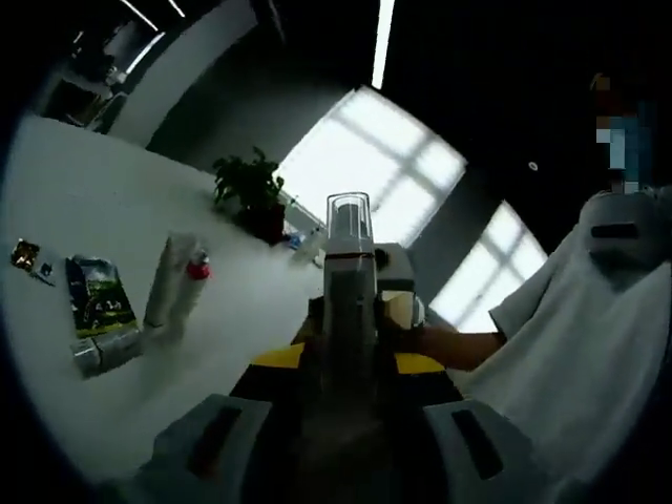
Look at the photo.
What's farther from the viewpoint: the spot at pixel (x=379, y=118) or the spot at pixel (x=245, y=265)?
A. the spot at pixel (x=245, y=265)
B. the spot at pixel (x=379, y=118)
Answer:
B
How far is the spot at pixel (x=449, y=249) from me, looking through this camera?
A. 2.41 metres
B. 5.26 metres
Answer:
A
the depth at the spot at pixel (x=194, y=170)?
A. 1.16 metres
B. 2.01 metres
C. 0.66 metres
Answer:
A
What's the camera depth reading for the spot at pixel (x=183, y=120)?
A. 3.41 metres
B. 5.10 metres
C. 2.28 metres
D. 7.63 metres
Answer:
C
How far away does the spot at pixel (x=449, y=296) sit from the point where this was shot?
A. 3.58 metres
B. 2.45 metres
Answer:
B
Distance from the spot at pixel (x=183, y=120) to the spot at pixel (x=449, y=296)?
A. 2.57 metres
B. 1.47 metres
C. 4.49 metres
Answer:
C
